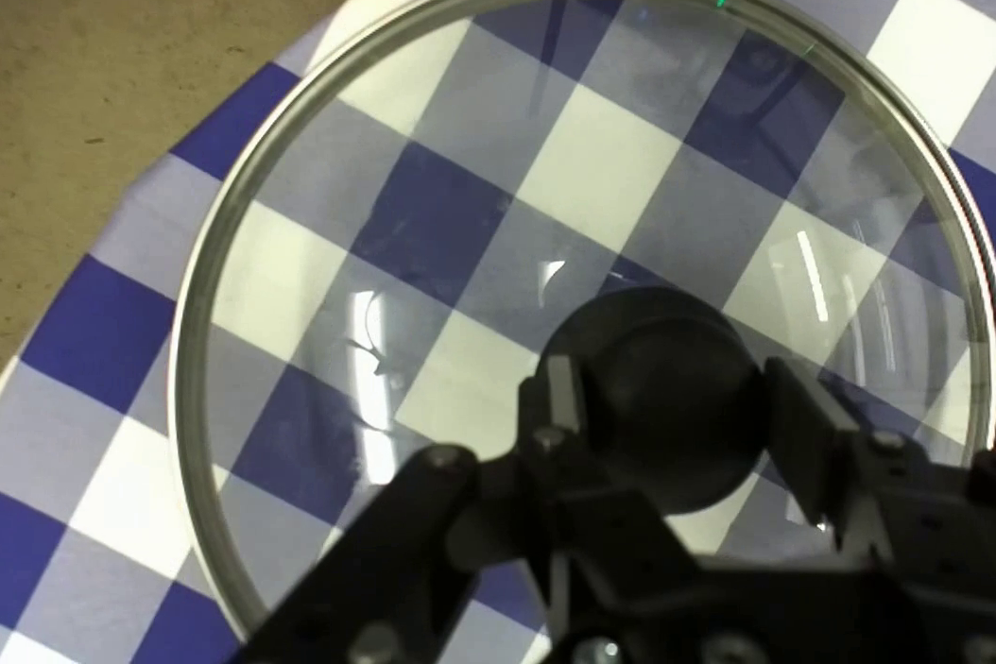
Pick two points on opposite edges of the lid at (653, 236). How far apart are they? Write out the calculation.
Actual size ≈ 23.2 cm
Edge pixels: (173, 351), (952, 166)
Size in pixels = sqrt((952 - 173)^2 + (351 - 166)^2) = 801 px
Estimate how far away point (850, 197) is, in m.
0.233
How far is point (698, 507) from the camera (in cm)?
16.8
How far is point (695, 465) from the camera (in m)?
0.162
